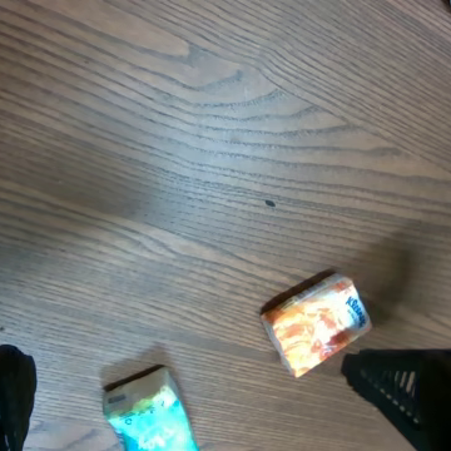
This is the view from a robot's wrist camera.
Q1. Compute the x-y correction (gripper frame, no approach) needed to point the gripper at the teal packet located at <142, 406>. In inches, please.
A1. Needs 2.1 inches left and 6.4 inches down to point at the teal packet located at <142, 406>.

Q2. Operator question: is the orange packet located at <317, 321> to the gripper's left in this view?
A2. nope

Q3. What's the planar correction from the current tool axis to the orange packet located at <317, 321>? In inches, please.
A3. To center the orange packet located at <317, 321> on the tool axis, the gripper moves 2.9 inches right and 5.1 inches down.

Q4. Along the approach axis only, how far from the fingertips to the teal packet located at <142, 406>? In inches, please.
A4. Something like 4.9 inches.

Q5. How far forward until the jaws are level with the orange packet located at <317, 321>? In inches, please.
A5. Looks like 7.0 inches.

